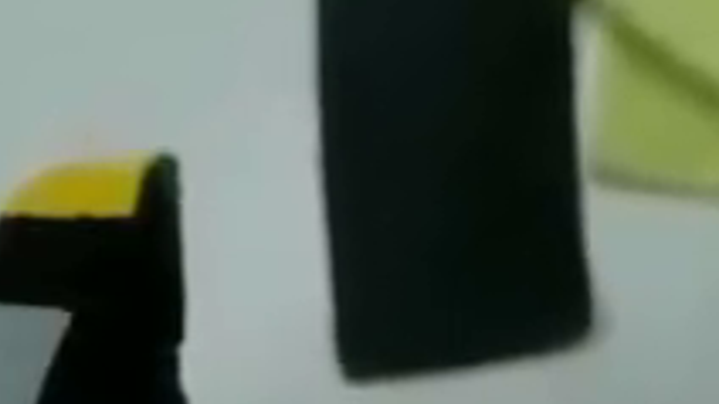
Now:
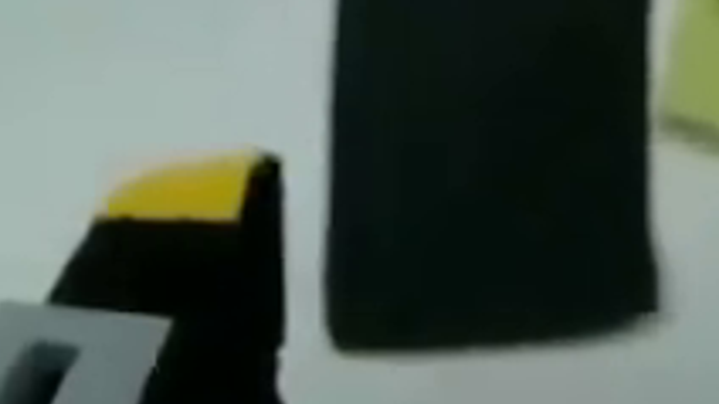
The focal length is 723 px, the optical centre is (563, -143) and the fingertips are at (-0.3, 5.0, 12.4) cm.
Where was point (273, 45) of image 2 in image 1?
[266, 148]
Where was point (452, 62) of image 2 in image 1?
[411, 144]
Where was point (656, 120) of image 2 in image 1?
[585, 172]
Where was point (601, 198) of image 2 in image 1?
[544, 241]
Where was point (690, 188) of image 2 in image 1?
[617, 226]
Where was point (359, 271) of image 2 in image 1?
[354, 318]
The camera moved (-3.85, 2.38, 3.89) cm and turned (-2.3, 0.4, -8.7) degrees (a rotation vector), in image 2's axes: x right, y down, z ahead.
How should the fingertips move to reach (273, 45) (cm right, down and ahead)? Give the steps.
Match in image 1: (266, 148)
Lens distortion: too large to triangulate
Depth by eye ≈ 20.5 cm
Right of the camera ≈ -9.0 cm
Down from the camera ≈ 5.8 cm
From the fingertips = (right, down, depth) - fingertips = (-9.0, 5.8, 20.5) - (-0.3, 5.0, 12.4) = (-8.7, 0.8, 8.1) cm
Is that point where the fingertips would close? no
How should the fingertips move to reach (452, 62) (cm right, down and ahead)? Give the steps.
Match in image 1: (411, 144)
Lens distortion: too large to triangulate
Depth by eye ≈ 20.8 cm
Right of the camera ≈ -3.3 cm
Down from the camera ≈ 6.1 cm
From the fingertips = (right, down, depth) - fingertips = (-3.3, 6.1, 20.8) - (-0.3, 5.0, 12.4) = (-3.0, 1.1, 8.4) cm
Is that point where the fingertips would close? no
